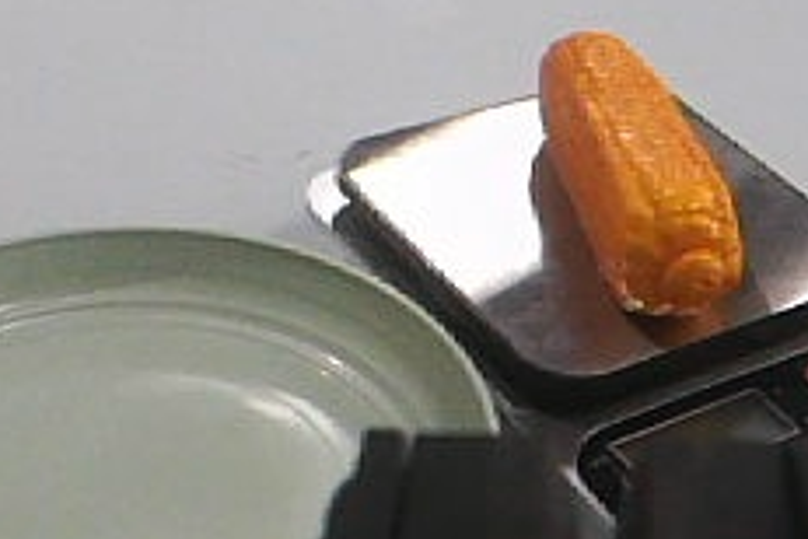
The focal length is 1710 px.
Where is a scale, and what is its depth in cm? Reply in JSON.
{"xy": [452, 208], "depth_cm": 54.0}
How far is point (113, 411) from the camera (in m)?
0.49
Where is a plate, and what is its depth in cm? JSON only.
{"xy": [12, 505], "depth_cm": 45.1}
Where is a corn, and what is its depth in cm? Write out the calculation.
Location: (648, 190)
Endpoints: (572, 201), (700, 144)
Apparent span = sqrt((700 - 572)**2 + (201 - 144)**2) = 140 px
Real span ~ 4.2 cm
Distance from the camera = focal length * real span / apparent span = 1710 * 4.2 / 140 = 51.3 cm
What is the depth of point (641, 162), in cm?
50.4
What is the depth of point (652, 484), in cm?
10.6
